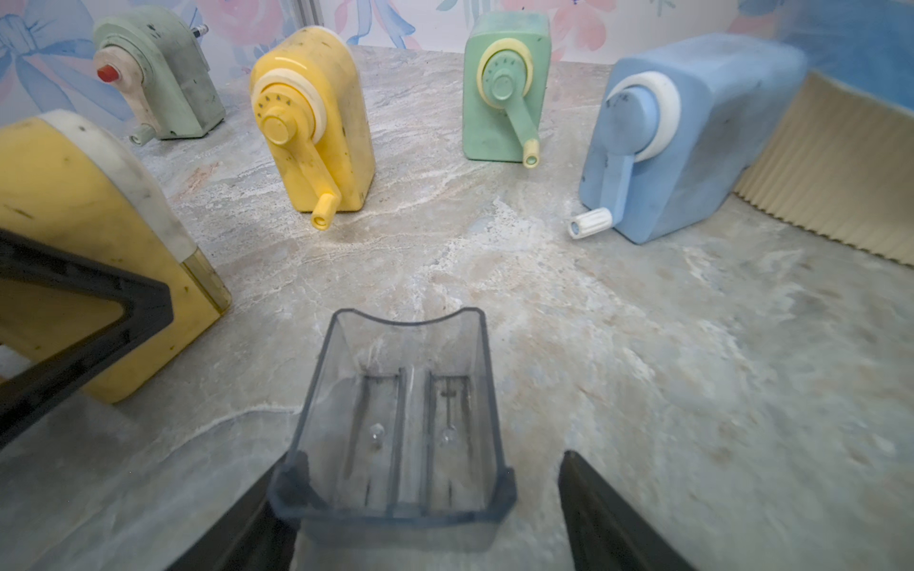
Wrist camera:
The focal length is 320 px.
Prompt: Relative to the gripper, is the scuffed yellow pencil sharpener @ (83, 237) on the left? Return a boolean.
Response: true

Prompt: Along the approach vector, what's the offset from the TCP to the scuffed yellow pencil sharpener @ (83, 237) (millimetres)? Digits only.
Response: 38

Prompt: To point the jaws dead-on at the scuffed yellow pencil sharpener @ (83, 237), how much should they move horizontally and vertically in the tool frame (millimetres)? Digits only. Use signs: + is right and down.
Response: (-118, -54)

